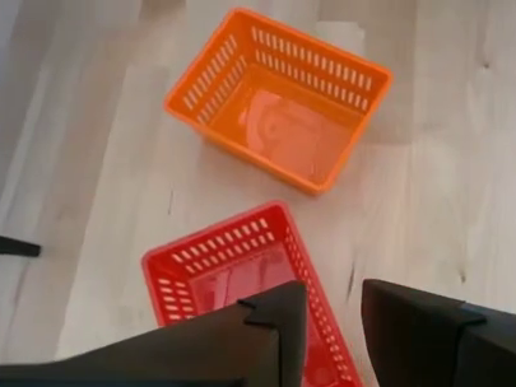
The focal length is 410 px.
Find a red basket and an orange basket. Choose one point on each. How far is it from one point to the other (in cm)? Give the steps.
Red basket: pixel (242, 256), depth ~ 34.7 cm
Orange basket: pixel (277, 94), depth ~ 39.3 cm
Difference in the image plane ~ 15.4 cm
Depth difference = 39.3 - 34.7 = 4.6 cm
Straight-line distance = sqrt(difference in the image plane**2 + depth difference**2) = sqrt(15.4**2 + 4.6**2) = 16.1 cm
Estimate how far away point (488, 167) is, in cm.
35.8
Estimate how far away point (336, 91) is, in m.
0.369
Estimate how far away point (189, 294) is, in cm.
33.7
